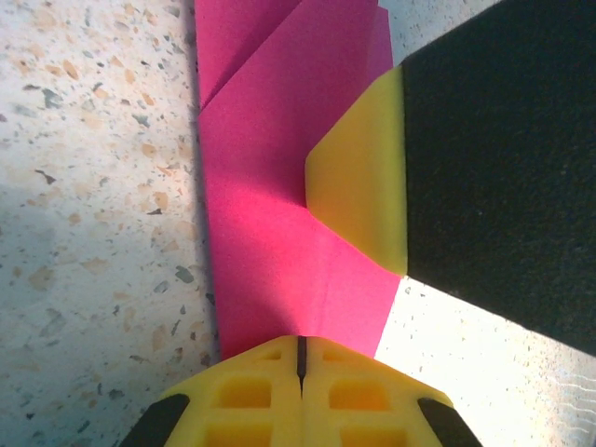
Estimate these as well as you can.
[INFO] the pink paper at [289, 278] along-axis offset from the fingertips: 1.4 cm.
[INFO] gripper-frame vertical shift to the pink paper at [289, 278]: Up: 1.4 cm.
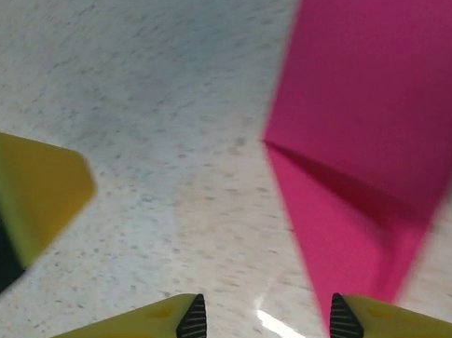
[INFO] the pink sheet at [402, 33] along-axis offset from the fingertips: 11.0 cm.
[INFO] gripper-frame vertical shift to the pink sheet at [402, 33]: Up: 5.8 cm.
